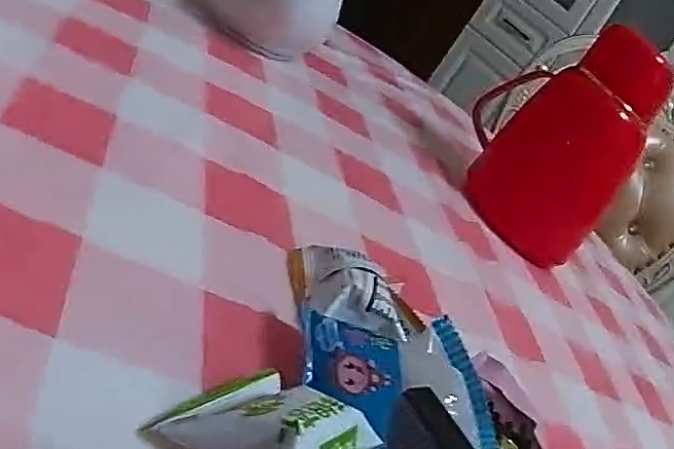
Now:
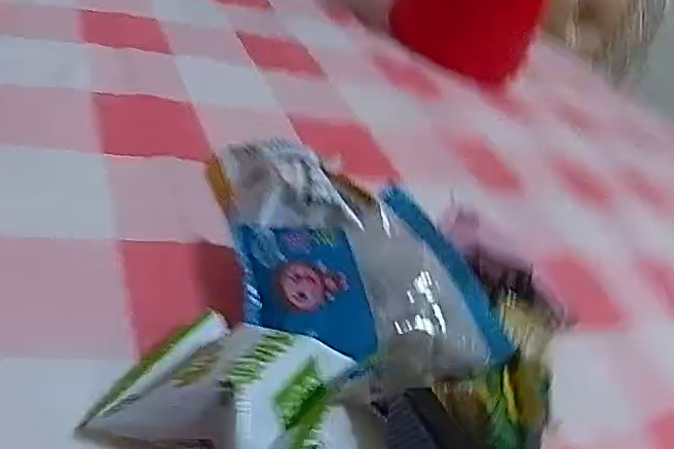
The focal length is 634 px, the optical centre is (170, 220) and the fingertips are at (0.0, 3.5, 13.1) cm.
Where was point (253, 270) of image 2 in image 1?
[313, 349]
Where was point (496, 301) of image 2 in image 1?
[500, 439]
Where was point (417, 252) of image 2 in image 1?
[451, 376]
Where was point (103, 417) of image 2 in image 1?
[165, 425]
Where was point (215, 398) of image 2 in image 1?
[274, 433]
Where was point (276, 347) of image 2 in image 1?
[330, 408]
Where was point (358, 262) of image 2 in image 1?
[401, 368]
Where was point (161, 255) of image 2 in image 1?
[236, 314]
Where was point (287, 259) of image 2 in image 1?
[344, 348]
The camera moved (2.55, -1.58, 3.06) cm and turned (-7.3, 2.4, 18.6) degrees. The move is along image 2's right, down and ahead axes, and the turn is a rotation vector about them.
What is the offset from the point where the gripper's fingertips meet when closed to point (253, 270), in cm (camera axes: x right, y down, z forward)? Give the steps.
Match in image 1: (313, 349)
Lens distortion: too large to triangulate
Depth: about 21.0 cm
Right of the camera = (x - centre x) * depth / focal length = (253 - 170) * 21.0 / 634 = 2.7 cm
Down from the camera = (y - centre y) * depth / focal length = (270 - 220) * 21.0 / 634 = 1.7 cm
Offset = (right, down, depth) - fingertips = (2.7, 1.7, 21.0) - (0.0, 3.5, 13.1) = (2.7, -1.8, 7.9) cm
Between the fingers? no
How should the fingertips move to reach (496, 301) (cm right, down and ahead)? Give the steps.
Match in image 1: (500, 439)
Lens distortion: too large to triangulate
Depth: about 21.9 cm
Right of the camera: about 12.5 cm
Down from the camera: about 3.1 cm
Offset = (right, down, depth) - fingertips = (12.5, 3.1, 21.9) - (0.0, 3.5, 13.1) = (12.5, -0.4, 8.8) cm
Between the fingers? no
